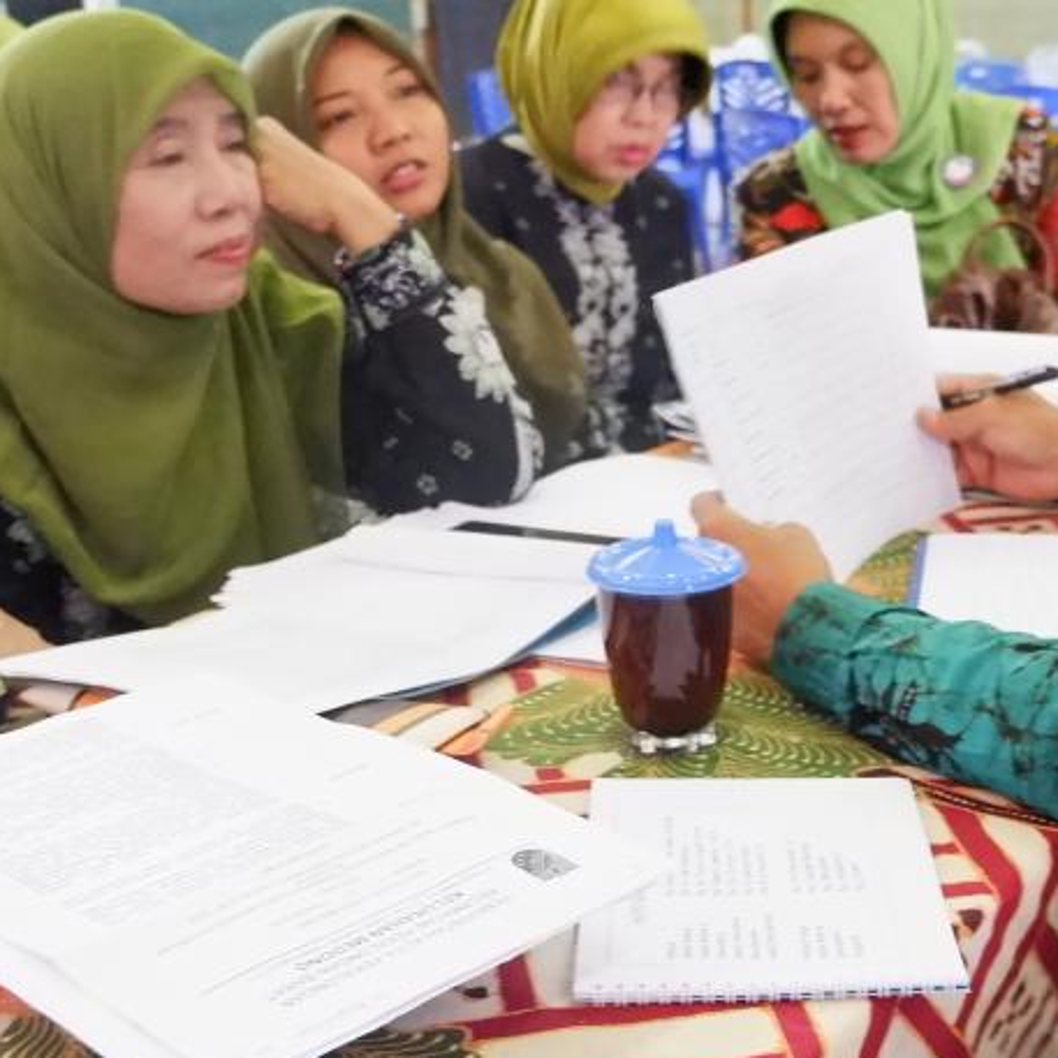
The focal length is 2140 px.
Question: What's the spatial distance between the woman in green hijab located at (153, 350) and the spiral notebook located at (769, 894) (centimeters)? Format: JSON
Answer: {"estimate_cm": 81.6}

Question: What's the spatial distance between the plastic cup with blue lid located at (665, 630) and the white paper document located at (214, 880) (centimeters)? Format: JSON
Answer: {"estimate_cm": 24.6}

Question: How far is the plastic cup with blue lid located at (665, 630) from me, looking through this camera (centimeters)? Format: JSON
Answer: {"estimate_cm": 95.2}

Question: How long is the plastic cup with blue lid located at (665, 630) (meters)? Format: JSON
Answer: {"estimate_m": 0.103}

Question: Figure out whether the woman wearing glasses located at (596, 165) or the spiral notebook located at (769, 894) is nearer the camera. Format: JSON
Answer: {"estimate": "spiral notebook"}

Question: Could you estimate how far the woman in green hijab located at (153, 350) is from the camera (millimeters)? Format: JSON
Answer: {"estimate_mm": 1503}

